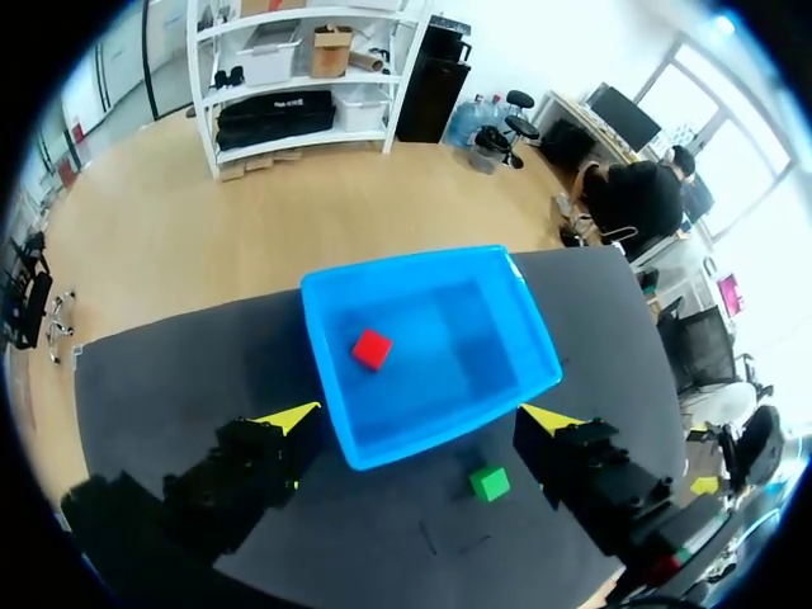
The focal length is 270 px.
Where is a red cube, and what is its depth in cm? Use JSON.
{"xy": [371, 349], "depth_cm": 24.5}
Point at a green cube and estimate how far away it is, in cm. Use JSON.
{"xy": [489, 482], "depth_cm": 22.5}
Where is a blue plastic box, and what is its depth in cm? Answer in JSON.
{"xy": [472, 354], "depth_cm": 30.7}
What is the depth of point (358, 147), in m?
1.483
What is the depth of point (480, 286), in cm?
34.5
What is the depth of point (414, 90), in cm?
123.6
